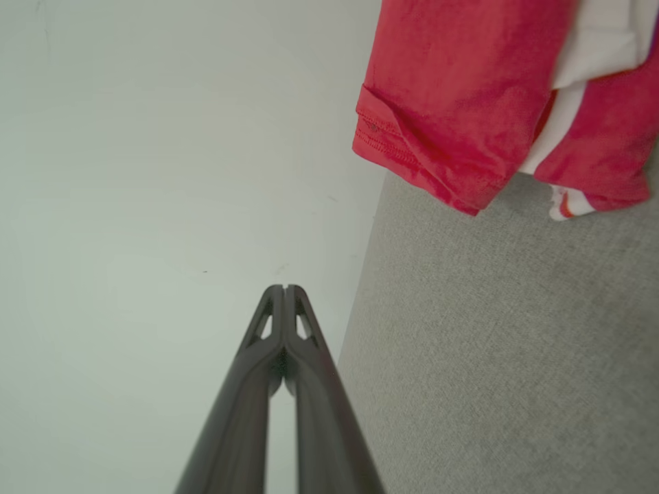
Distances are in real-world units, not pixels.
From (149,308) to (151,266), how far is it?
0.059 metres

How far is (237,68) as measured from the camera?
1.181 ft

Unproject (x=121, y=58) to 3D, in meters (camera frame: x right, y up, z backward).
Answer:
(-0.219, 0.200, -0.329)

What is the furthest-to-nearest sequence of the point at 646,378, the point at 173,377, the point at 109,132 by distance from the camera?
the point at 173,377, the point at 109,132, the point at 646,378

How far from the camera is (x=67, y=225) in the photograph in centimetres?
36.2

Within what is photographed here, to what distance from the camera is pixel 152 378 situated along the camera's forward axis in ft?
1.488

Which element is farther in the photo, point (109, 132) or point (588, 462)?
point (109, 132)

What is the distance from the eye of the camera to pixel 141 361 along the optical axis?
0.439 meters

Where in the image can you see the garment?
(469, 88)

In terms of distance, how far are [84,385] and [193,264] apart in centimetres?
25.9

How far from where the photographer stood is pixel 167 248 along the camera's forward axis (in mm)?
392

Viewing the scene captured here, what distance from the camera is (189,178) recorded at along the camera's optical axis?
0.369 m

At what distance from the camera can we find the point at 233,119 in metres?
0.359

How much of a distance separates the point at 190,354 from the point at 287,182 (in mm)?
269

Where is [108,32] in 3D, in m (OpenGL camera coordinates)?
(-0.235, 0.230, -0.329)

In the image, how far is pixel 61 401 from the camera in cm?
45.7

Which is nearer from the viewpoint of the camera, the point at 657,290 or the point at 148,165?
the point at 657,290

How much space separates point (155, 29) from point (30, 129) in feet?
0.586
